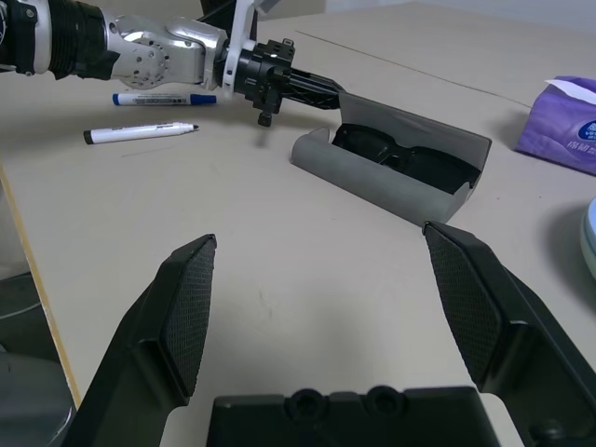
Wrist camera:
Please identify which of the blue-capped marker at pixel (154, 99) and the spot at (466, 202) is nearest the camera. The spot at (466, 202), I think.
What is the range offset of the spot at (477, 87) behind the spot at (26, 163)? Estimated 21.0 cm.
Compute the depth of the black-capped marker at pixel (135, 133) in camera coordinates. 37.3 cm or so.
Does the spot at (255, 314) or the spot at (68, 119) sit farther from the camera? Farther: the spot at (68, 119)
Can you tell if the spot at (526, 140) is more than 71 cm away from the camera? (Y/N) N
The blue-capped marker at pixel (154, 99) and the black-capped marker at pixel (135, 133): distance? I get 8.5 cm.
